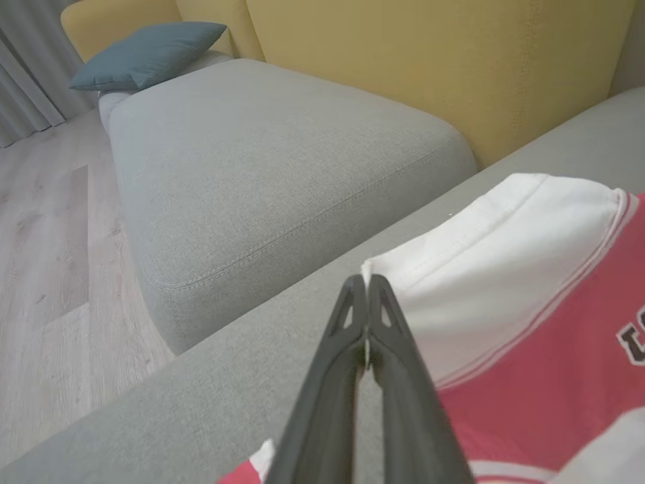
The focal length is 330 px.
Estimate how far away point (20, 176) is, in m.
1.808
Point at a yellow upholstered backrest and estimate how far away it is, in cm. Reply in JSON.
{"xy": [439, 67], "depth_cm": 58.0}
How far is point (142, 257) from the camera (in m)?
0.449
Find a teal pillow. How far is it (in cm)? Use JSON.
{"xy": [150, 50], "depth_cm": 115.9}
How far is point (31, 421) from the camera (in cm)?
66.9
